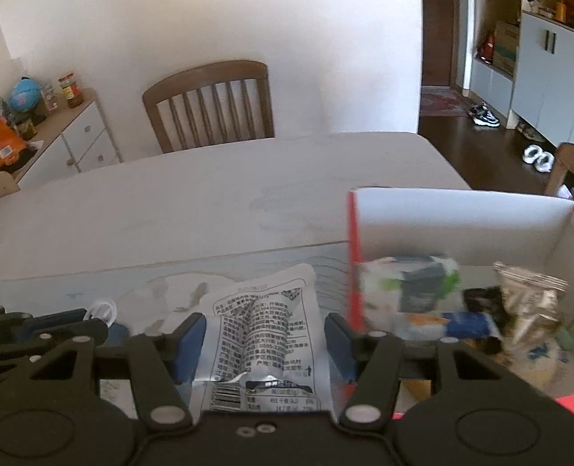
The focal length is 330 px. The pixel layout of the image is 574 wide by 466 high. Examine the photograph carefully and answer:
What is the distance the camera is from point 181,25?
95.0 cm

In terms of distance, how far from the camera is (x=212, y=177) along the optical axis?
0.546m

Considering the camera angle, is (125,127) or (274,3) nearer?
(274,3)

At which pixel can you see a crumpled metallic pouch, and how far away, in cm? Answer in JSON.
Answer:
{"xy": [529, 294], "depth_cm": 25.0}

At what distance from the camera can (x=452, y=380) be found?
6.6 cm

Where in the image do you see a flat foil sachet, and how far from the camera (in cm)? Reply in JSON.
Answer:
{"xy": [263, 329], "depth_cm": 13.7}

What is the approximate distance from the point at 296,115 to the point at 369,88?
31.0 cm

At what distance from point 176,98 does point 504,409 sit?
4.045ft

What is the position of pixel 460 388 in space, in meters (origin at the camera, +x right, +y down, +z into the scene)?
(0.040, 0.035, 0.062)

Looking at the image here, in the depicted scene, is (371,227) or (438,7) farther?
(438,7)

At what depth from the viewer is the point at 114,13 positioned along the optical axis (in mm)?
865

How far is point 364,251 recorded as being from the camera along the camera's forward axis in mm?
355

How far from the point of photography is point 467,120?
88.28 inches

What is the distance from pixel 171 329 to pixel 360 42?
114.0cm

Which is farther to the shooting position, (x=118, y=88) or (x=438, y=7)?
(x=438, y=7)

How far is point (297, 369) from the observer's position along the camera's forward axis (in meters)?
0.122

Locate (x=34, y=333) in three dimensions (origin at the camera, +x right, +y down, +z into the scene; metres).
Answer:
(-0.142, 0.056, 0.140)

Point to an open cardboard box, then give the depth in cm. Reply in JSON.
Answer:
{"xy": [452, 214], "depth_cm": 31.0}

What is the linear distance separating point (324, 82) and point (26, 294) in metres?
1.151

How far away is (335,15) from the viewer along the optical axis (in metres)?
0.968
